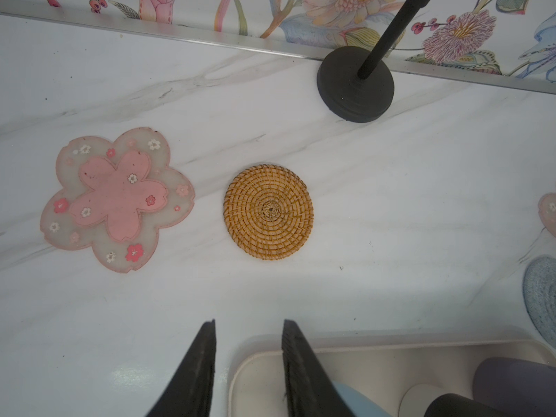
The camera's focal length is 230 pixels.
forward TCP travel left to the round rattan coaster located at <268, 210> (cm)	18
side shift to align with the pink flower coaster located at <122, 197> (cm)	left 14
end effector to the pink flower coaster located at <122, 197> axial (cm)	17
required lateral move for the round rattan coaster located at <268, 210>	right
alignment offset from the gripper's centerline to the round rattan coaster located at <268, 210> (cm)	right 2 and down 4
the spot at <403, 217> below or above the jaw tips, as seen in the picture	above
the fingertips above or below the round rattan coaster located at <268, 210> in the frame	below
